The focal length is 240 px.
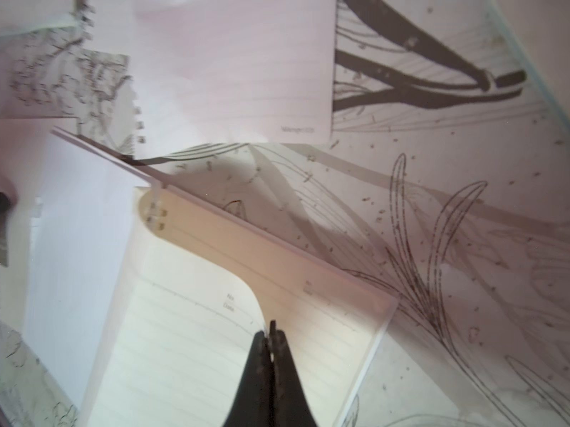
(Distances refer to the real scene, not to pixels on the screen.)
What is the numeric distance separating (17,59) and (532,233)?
42.2 cm

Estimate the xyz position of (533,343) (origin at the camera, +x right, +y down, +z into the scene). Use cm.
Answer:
(9.5, 4.7, 10.0)

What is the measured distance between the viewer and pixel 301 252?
130mm

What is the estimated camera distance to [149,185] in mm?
166

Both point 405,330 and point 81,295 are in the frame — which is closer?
point 405,330

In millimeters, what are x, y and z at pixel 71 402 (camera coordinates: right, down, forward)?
(-206, 171, 220)

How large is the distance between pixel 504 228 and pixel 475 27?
75 millimetres

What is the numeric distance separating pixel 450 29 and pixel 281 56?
0.242ft

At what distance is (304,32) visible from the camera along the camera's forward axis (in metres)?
0.122

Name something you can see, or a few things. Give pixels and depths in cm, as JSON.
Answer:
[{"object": "lined page", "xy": [192, 332], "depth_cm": 13.8}]

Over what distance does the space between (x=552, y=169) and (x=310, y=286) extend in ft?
0.340

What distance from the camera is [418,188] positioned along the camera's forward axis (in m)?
0.110

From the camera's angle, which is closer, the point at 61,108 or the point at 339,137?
the point at 339,137

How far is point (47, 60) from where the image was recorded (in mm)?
208

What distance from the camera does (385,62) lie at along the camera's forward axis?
11.2 centimetres

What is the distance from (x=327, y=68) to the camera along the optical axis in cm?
12.0

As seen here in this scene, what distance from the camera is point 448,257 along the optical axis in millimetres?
108
